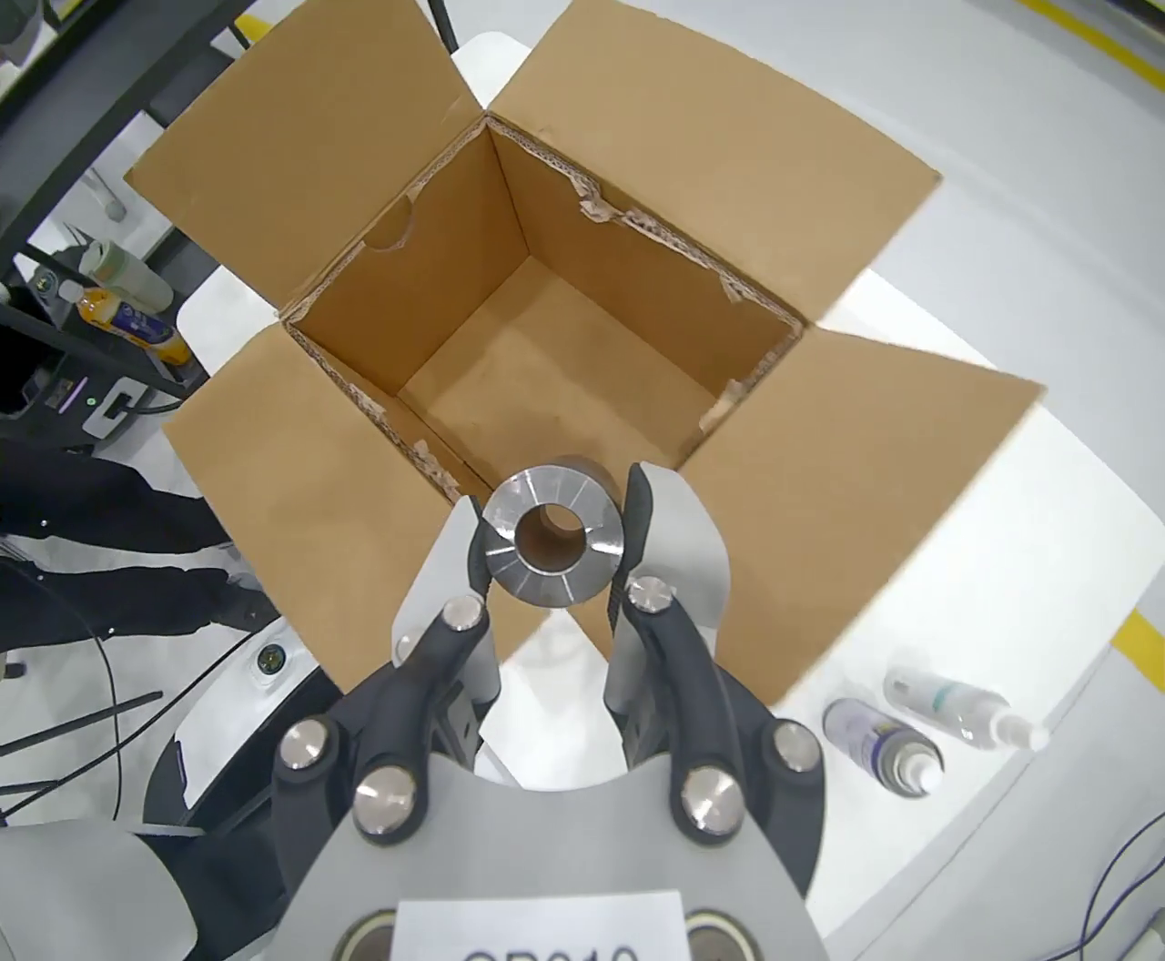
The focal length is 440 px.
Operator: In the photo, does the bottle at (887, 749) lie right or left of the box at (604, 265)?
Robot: right
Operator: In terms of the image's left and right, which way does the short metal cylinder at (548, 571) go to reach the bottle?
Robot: right
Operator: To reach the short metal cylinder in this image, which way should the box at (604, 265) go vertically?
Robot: down
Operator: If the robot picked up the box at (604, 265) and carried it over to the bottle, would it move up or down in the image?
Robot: down
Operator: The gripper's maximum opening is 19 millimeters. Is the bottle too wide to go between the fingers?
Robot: yep
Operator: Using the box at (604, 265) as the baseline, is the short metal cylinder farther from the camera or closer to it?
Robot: closer
